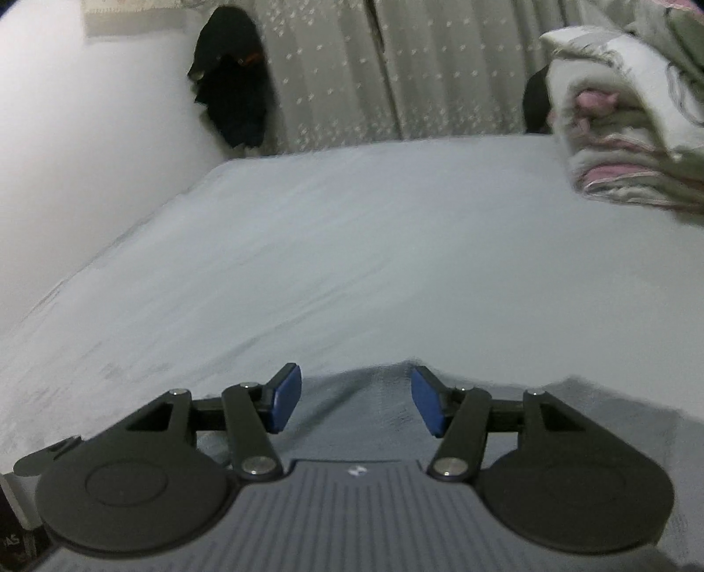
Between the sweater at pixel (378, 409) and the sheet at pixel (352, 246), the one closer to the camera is the sweater.
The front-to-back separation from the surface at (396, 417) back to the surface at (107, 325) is 22 cm.
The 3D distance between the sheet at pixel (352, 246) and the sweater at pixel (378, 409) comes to 30 cm.
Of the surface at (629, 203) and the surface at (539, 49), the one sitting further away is the surface at (539, 49).
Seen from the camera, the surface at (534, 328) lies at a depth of 28 cm.
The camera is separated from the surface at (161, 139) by 160 cm.
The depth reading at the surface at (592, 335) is 25 cm.
